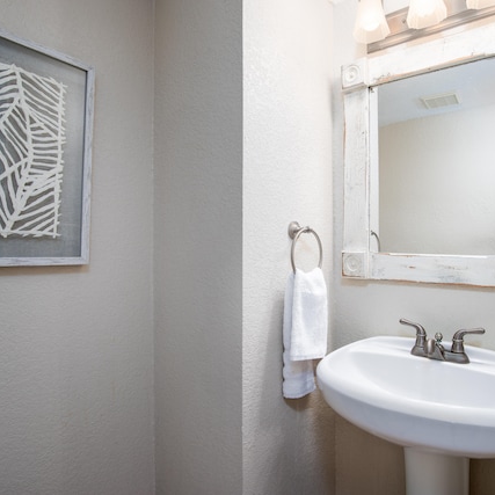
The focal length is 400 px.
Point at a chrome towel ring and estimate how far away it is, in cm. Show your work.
Pixel: (295, 237)
Opposite edges: (292, 221), (319, 267)
Size in pixels = √((319 − 292)² + (267 − 221)²) = 53 px
Real size ≈ 14.9 cm
Distance = focal length × real size ÷ size in pixels = 400 × 14.9 ÷ 53 = 112.5 cm
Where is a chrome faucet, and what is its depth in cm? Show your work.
Pixel: (437, 346)
Opposite edges: (399, 321), (464, 348)
Size in pixels = √((464 − 399)² + (348 − 321)²) = 70 px
Real size ≈ 18.6 cm
Distance = focal length × real size ÷ size in pixels = 400 × 18.6 ÷ 70 = 106.3 cm
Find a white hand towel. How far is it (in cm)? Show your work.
Pixel: (293, 368)
Opposite edges: (290, 274), (298, 398)
Size in pixels = √((298 − 290)² + (398 − 274)²) = 124 px
Real size ≈ 34.5 cm
Distance = focal length × real size ÷ size in pixels = 400 × 34.5 ÷ 124 = 111.3 cm
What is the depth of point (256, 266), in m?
1.032
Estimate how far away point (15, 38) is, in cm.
94.2
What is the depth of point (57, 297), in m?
1.020
